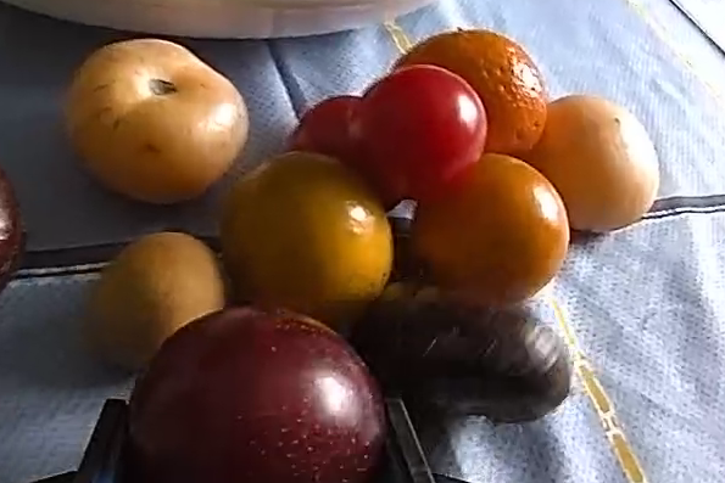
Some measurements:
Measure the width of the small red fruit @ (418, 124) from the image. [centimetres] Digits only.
3.0
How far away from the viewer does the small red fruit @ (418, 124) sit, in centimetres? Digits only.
15.3
